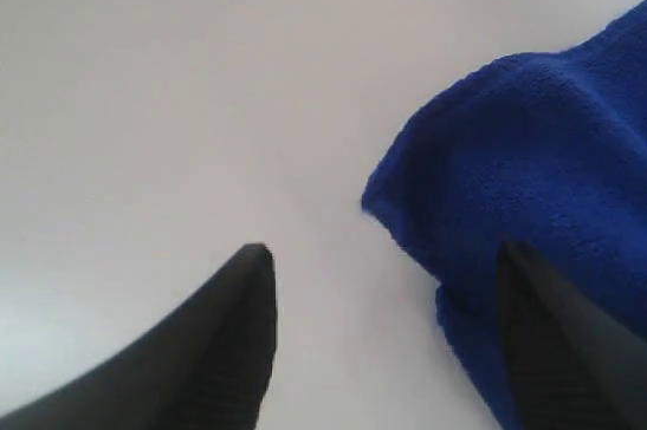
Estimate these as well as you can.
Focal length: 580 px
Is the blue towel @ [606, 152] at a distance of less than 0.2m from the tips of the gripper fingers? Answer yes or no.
yes
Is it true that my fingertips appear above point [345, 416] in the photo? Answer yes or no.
yes
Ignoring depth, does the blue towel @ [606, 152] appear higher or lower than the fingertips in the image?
higher
